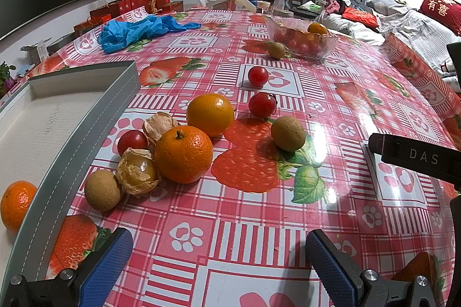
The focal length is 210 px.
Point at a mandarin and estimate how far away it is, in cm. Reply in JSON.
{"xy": [183, 152], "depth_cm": 11.8}
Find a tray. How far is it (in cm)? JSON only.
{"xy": [44, 138], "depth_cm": 16.0}
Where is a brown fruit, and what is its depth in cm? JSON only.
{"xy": [288, 135], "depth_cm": 14.0}
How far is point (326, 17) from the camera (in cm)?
170.0
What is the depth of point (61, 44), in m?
1.161
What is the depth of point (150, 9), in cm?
184.2
